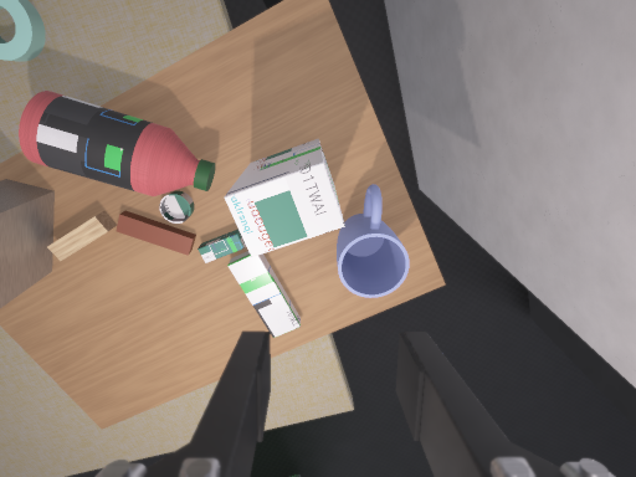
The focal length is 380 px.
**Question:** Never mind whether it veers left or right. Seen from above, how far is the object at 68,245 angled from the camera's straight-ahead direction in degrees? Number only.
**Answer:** 63

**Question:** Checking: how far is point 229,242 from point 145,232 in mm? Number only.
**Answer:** 94

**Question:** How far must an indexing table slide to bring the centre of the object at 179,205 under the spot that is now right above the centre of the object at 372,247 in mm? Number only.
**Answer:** 215

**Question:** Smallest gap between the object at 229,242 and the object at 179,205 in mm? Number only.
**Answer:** 34

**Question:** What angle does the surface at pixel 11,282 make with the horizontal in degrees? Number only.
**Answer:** 90

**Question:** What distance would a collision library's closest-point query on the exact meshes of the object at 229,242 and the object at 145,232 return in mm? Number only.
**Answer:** 8

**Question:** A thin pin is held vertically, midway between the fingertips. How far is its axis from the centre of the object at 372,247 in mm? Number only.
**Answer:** 90

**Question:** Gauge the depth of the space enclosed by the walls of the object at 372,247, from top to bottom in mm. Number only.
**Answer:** 79

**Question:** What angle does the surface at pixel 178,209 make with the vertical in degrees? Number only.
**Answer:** 90

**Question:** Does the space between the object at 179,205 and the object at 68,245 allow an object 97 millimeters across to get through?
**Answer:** No.

